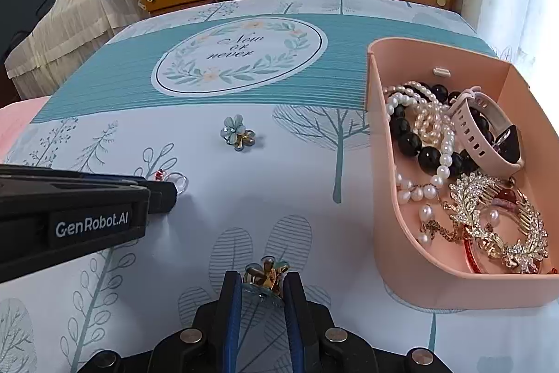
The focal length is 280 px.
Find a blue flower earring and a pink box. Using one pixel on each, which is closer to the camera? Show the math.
Blue flower earring: pixel (233, 131), depth ~ 18.3 cm
Pink box: pixel (433, 278), depth ~ 8.8 cm
Depths: 8.8 < 18.3
Answer: pink box
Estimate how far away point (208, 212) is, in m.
0.17
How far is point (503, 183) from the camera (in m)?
0.12
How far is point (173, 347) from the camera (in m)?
0.07
